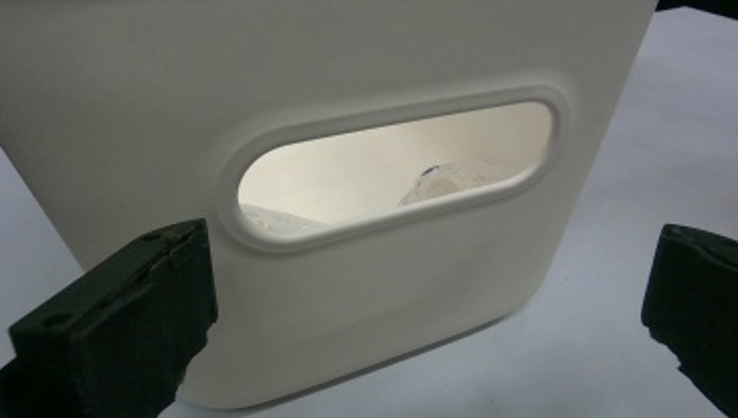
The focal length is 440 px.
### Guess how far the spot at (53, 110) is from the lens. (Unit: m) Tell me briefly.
The camera is separated from the spot at (53, 110) by 0.085 m.

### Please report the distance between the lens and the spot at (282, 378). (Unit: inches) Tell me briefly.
The spot at (282, 378) sits 6.3 in from the camera.

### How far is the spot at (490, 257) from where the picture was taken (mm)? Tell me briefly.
The spot at (490, 257) appears at a camera distance of 163 mm.

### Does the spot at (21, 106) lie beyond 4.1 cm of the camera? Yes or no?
yes

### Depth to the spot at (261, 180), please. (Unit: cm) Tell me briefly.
From the lens, the spot at (261, 180) is about 27.7 cm away.

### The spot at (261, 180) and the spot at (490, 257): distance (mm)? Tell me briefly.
Measured point to point, the spot at (261, 180) and the spot at (490, 257) are 164 mm apart.

